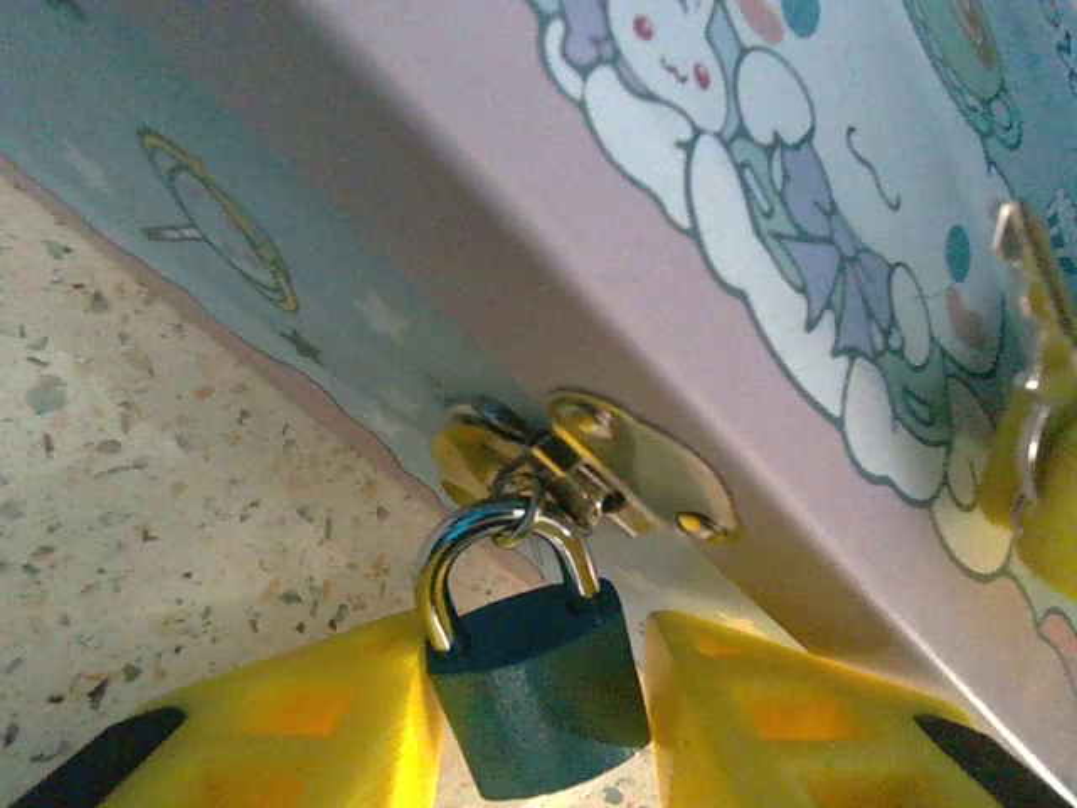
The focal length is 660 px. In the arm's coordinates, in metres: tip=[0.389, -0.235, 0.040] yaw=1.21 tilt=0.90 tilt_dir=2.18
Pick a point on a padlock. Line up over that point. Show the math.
Padlock: pixel (537, 680)
Where the gripper would land: (547, 643)
Offset right in the picture ≈ -0.008 m
Offset up in the picture ≈ -0.003 m
Picture right, in the arm's axes = (cos(yaw), sin(yaw)) = (cos(1.21), sin(1.21)) = (0.353, 0.936)
Picture up, in the arm's axes = (-sin(yaw), cos(yaw)) = (-0.936, 0.353)
Move = offset right · picture right + offset up · picture up = -0.008 · (0.353, 0.936) + (-0.003) · (-0.936, 0.353) = (0.000, -0.009) m
New position = tip + move = (0.389, -0.235) + (0.000, -0.009) = (0.389, -0.244) m
Distance to move = √(0.000² + (-0.009)²) = 0.009 m
Lined up before the move (within 0.02 m)? 0.009 < 0.02, so yes
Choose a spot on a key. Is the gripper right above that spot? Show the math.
Key: pixel (1022, 251)
Where the gripper would land: (547, 643)
Offset right in the picture ≈ -0.001 m
Offset up in the picture ≈ 0.035 m
Picture right, in the arm's axes = (cos(yaw), sin(yaw)) = (cos(1.21), sin(1.21)) = (0.353, 0.936)
Picture up, in the arm's axes = (-sin(yaw), cos(yaw)) = (-0.936, 0.353)
Move = offset right · picture right + offset up · picture up = -0.001 · (0.353, 0.936) + 0.035 · (-0.936, 0.353) = (-0.033, 0.011) m
New position = tip + move = (0.389, -0.235) + (-0.033, 0.011) = (0.356, -0.224) m
Distance to move = √((-0.033)² + 0.011²) = 0.035 m
Lined up (within 0.02 m)? 0.035 ≥ 0.02, so no
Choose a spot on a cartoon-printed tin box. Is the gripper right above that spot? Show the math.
Cartoon-printed tin box: pixel (791, 202)
Where the gripper would land: (547, 643)
Offset right in the picture ≈ -0.009 m, after correcting for the viewing angle (in raw pixels, the point is right of the landing spot)
Offset up in the picture ≈ 0.043 m
Picture right, in the arm's axes = (cos(yaw), sin(yaw)) = (cos(1.21), sin(1.21)) = (0.353, 0.936)
Picture up, in the arm's axes = (-sin(yaw), cos(yaw)) = (-0.936, 0.353)
Move = offset right · picture right + offset up · picture up = -0.009 · (0.353, 0.936) + 0.043 · (-0.936, 0.353) = (-0.043, 0.007) m
New position = tip + move = (0.389, -0.235) + (-0.043, 0.007) = (0.346, -0.228) m
Distance to move = √((-0.043)² + 0.007²) = 0.044 m
Lined up (within 0.02 m)? 0.044 ≥ 0.02, so no
